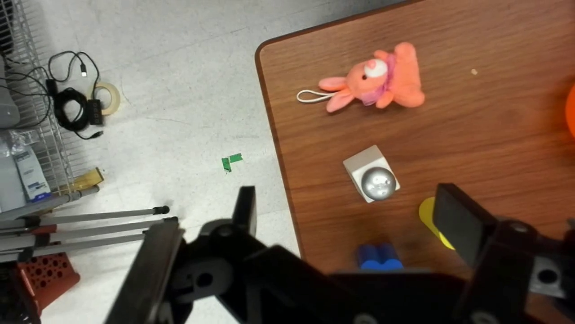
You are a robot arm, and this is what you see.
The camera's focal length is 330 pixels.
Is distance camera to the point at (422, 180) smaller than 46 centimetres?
Yes
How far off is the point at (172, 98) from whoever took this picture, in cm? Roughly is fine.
It's roughly 114 centimetres from the lens.
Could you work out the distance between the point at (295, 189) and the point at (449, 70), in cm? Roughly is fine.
roughly 18 centimetres
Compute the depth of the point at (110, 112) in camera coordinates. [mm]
Maybe 1177 millimetres.
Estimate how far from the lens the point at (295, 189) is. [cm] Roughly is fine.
34 centimetres from the camera.
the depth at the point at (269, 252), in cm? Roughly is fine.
Estimated at 10 centimetres.
